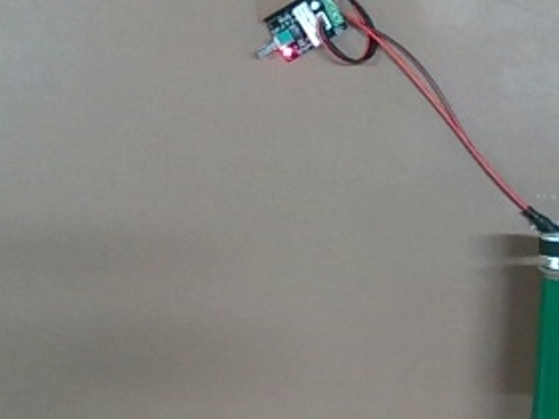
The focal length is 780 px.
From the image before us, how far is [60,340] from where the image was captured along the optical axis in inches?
23.07

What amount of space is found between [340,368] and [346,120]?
0.595 ft

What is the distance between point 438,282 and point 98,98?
279mm

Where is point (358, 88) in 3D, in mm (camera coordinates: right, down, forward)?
(56, -86, 548)

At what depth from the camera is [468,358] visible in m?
0.563

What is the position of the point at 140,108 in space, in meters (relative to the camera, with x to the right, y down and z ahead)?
(-0.099, -0.073, 0.562)

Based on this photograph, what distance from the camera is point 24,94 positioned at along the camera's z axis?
1.863 ft

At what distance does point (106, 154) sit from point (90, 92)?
0.046 metres

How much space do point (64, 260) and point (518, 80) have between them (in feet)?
1.159

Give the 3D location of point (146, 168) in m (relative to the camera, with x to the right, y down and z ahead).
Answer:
(-0.096, -0.030, 0.567)

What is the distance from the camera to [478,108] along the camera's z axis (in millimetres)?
542

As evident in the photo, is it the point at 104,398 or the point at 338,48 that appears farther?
the point at 104,398

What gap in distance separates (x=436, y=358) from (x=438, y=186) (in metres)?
0.126

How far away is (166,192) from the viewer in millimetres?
567

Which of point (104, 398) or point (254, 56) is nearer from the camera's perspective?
point (254, 56)

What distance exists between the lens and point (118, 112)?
564 millimetres

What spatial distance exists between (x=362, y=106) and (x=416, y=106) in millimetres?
38

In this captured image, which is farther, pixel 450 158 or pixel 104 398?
pixel 104 398

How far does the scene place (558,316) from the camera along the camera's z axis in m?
0.486

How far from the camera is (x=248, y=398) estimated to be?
0.579m

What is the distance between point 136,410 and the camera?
0.587 meters
